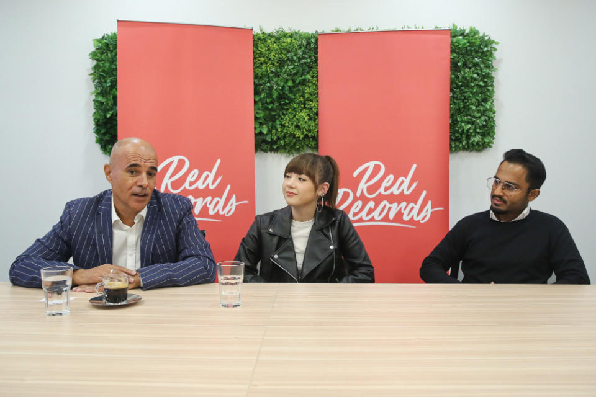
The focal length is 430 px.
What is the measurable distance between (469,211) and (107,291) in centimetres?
288

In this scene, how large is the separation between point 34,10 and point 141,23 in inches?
45.1

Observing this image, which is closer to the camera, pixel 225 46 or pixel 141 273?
pixel 141 273

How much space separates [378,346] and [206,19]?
3.14 meters

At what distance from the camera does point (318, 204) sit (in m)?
2.42

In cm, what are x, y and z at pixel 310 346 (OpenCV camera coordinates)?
(3, 34, 97)

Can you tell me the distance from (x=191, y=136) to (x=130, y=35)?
2.61 feet

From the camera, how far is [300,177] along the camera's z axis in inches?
90.7

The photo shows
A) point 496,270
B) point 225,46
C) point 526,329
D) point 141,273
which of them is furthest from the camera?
point 225,46

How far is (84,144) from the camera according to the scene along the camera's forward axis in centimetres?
340

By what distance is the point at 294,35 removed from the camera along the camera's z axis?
329 centimetres

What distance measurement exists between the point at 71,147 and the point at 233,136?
55.3 inches

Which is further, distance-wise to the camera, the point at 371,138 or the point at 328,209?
the point at 371,138

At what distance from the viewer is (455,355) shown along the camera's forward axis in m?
0.92

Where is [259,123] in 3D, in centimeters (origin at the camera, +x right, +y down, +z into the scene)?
(-30, -58, 330)

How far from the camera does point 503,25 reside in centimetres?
335

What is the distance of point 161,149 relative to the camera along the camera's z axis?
2967 millimetres

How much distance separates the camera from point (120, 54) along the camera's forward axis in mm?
2924

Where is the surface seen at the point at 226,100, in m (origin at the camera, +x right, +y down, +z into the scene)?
(-0.50, -0.69, 3.01)

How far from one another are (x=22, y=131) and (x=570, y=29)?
441 cm

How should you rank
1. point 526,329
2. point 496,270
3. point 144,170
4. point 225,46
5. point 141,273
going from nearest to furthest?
point 526,329 < point 141,273 < point 144,170 < point 496,270 < point 225,46

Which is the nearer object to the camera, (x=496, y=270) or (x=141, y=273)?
(x=141, y=273)

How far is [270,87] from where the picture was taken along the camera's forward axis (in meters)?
3.28
